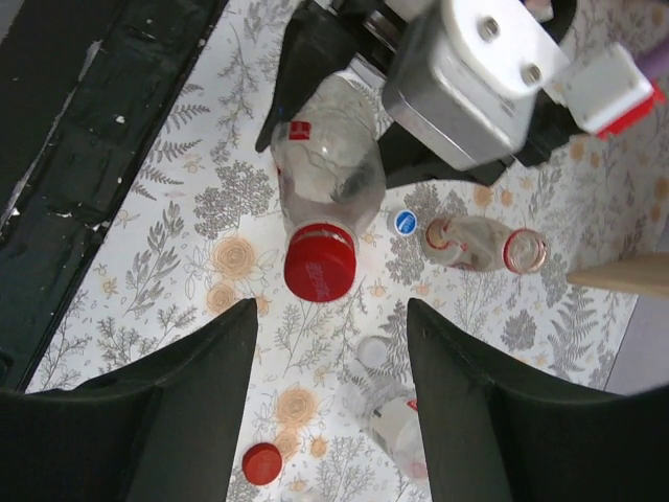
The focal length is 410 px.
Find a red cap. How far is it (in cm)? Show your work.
Location: (319, 261)
Edges: (320, 223), (320, 302)
Size in the image = 302 - 223 = 79 px
Real size ≈ 3.3 cm
Depth = focal length · real size / size in the image = 410 · 3.3 / 79 = 17.1 cm
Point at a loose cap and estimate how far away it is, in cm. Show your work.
Location: (261, 462)
Edges: (241, 464), (282, 464)
Size in the image = 282 - 241 = 41 px
Real size ≈ 4.1 cm
Depth = focal length · real size / size in the image = 410 · 4.1 / 41 = 41.0 cm
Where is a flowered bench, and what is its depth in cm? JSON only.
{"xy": [178, 241], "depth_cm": 37.7}
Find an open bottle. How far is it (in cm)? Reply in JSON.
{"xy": [392, 417], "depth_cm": 38.1}
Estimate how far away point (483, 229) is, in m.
0.390
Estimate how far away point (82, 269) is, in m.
0.350
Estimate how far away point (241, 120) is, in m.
0.390
